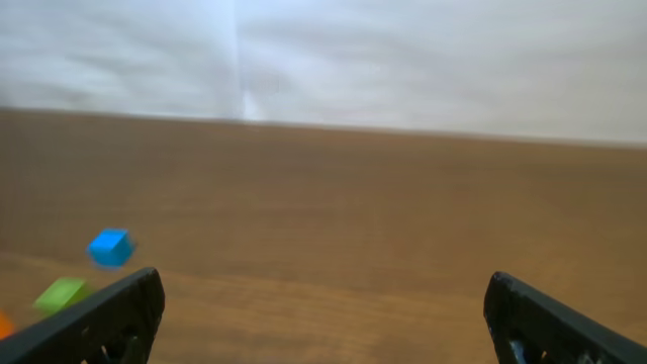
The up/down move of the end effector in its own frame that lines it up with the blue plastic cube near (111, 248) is 13.6 cm down.
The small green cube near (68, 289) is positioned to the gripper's left.
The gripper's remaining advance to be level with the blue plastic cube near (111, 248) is 18.1 cm.
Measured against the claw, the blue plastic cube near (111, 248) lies left.
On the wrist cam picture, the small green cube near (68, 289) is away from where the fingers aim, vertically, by 14.0 cm down.
